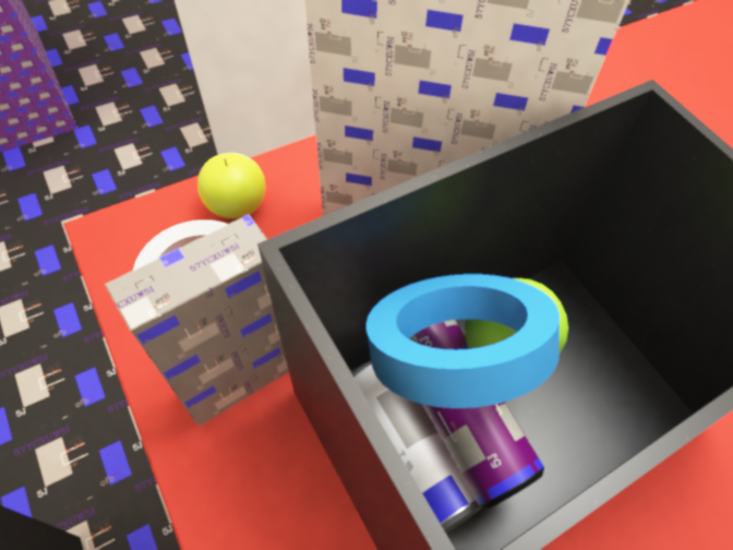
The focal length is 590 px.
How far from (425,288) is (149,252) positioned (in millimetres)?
298

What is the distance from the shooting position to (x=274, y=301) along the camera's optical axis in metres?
0.366

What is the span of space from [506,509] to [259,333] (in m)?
0.236

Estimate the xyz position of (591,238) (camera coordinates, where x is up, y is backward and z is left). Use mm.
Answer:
(33, -527, -206)

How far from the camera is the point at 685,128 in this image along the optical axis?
0.388 m

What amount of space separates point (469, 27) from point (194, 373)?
29.6 centimetres

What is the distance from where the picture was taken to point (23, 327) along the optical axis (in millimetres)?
1548

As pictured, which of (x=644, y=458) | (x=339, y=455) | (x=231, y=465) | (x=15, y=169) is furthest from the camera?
(x=15, y=169)

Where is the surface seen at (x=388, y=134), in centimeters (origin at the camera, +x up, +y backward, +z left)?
(10.7, -45.3, -1.8)

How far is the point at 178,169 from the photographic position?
6.020ft

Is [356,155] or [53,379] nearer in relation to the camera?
[356,155]

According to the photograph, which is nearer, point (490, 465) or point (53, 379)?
point (490, 465)

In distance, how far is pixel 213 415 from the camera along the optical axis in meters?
0.495

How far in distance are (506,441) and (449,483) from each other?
5.5cm

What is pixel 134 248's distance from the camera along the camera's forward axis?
588 mm

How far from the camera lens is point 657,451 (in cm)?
26.6

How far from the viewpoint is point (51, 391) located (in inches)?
57.48

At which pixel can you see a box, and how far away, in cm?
(206,319), 38.5 cm
